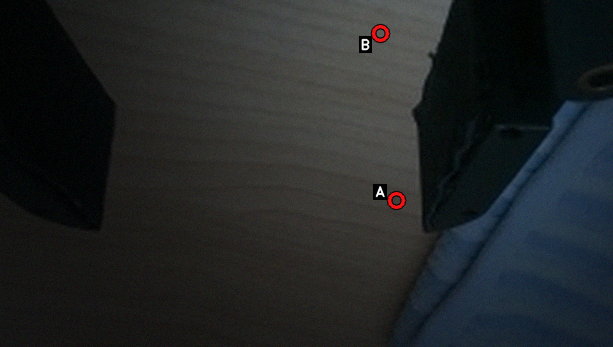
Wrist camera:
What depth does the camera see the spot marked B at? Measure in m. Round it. 0.16 metres
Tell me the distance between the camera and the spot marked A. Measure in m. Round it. 0.19 metres
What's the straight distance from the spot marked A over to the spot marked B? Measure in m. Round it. 0.06 metres
